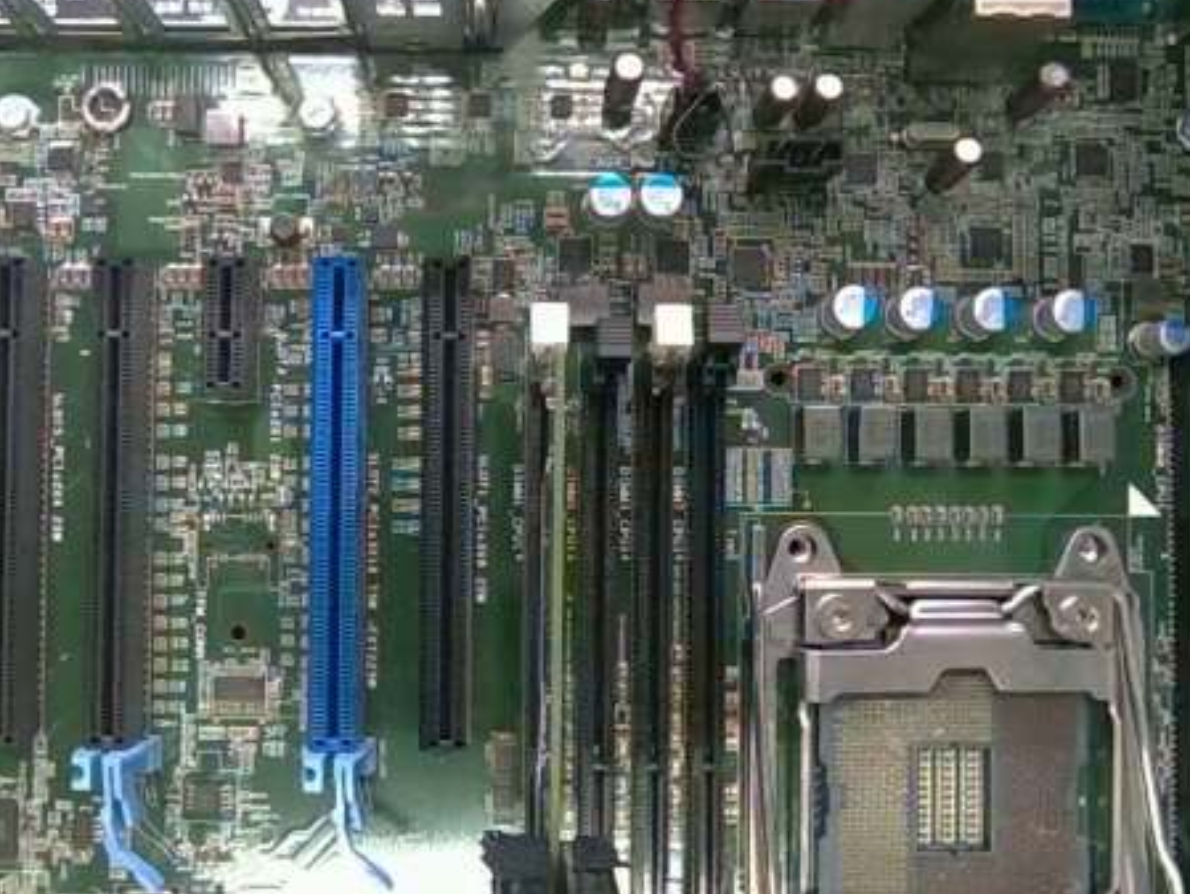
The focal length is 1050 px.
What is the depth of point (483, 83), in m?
0.205
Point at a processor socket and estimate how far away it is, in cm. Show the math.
Pixel: (955, 762)
Edges: (744, 786), (1160, 794)
Size in the image = √((1160 - 744)² + (794 - 786)²) = 416 px
Actual size ≈ 8.0 cm
Depth = focal length · actual size / size in the image = 1050 · 8.0 / 416 = 20.2 cm
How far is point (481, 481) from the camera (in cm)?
20.2
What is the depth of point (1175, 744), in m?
0.201
